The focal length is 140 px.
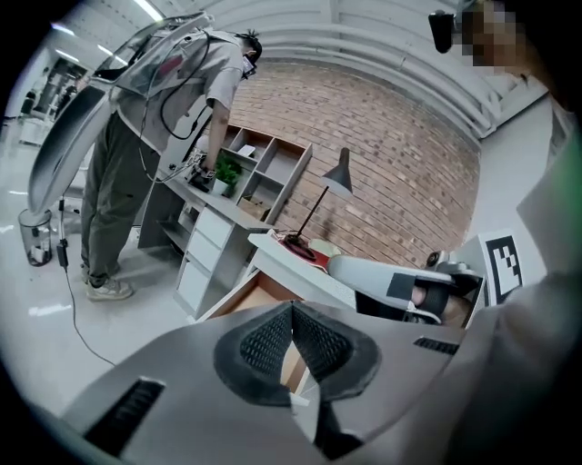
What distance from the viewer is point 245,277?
0.428 meters

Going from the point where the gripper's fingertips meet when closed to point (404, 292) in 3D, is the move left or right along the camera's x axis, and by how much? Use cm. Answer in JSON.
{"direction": "right", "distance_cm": 7.4}

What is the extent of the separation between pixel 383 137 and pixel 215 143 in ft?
3.744

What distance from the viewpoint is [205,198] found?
1.978ft

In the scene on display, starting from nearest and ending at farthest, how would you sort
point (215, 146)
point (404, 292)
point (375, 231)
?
point (404, 292) < point (215, 146) < point (375, 231)

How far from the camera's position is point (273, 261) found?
0.406 meters

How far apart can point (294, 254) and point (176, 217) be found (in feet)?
4.145

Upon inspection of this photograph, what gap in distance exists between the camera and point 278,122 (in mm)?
963

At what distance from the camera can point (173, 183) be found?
0.676 metres

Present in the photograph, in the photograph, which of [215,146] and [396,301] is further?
[215,146]

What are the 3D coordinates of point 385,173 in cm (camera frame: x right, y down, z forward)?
(67.0, -42.5, 81.1)

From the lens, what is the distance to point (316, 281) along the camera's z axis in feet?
1.040

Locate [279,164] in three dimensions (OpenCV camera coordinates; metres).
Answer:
(-0.076, -0.514, 0.954)

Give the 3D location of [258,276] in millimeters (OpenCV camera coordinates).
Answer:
(-110, 151, 469)

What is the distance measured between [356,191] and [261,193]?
67.8 centimetres

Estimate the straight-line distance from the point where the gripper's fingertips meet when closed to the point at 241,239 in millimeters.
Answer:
659

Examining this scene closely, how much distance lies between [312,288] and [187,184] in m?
0.814

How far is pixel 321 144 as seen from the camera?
2.953 ft

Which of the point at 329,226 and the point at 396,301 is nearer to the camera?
the point at 396,301

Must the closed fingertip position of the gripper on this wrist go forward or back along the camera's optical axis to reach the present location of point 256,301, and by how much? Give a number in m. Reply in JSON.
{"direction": "forward", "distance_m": 0.339}

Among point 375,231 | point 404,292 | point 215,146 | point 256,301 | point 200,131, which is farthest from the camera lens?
point 200,131

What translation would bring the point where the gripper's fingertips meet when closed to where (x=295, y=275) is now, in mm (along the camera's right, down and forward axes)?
(7, 68, 281)

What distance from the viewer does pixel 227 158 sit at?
0.946 metres

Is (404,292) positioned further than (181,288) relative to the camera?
No

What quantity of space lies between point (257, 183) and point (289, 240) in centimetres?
63.6

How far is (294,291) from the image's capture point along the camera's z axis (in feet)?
1.289

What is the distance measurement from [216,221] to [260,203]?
364 millimetres
